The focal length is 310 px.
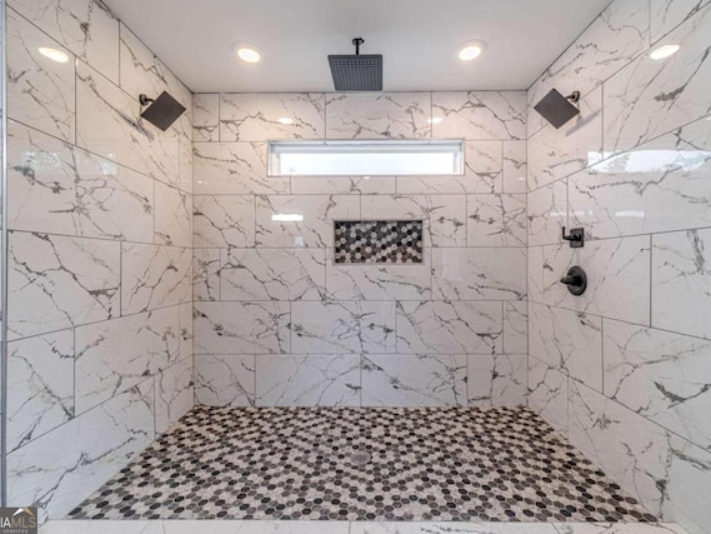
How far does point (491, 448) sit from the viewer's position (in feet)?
5.42

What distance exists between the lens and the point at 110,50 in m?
1.49

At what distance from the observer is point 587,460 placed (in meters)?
1.55

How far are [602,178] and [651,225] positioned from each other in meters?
0.38

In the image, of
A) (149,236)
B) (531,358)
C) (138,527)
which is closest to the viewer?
(138,527)

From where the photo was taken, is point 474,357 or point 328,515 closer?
point 328,515

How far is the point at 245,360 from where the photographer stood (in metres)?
2.18

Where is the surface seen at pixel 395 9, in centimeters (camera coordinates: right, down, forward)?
(19, -123, 146)

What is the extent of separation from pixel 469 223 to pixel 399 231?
19.5 inches

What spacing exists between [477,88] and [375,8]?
1.01 meters

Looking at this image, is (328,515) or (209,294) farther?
(209,294)

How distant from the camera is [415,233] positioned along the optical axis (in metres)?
2.22

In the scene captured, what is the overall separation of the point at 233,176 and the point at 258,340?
118cm

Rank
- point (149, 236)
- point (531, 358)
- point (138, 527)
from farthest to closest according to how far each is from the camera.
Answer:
point (531, 358), point (149, 236), point (138, 527)

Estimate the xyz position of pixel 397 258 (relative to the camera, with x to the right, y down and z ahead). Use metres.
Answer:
(0.31, -0.06, 2.21)

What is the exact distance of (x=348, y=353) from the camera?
2170mm

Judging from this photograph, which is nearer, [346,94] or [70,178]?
[70,178]

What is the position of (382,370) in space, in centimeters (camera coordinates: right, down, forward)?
(19, 73, 216)

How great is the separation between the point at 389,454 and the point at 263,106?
2357 mm

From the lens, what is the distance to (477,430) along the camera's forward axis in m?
1.83

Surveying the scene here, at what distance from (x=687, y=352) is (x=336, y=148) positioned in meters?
2.12

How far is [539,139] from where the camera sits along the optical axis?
2012 millimetres

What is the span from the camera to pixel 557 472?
4.82 ft
